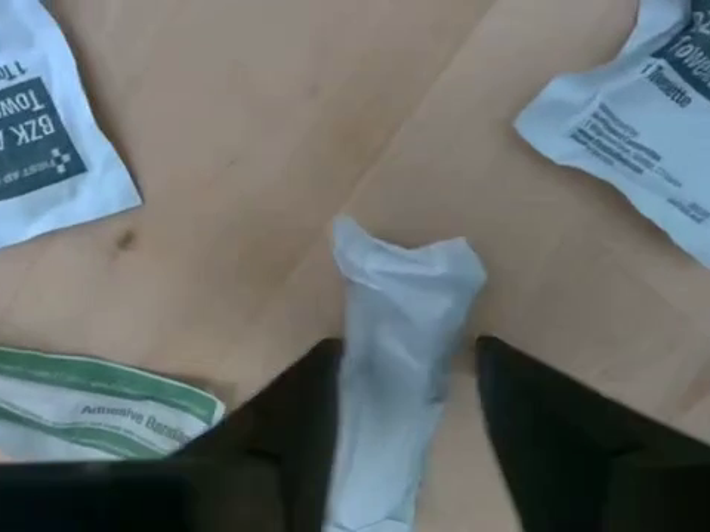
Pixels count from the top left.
displacement to the green-printed wrapper at (33, 390), fingertip origin, gripper axes
(Unit: inches) Number only. Use signs: + is left and up and forward. +3, +0, +0
depth of the slim pale wrapped strip at (394, 348)
(Unit: inches) Number only. 4
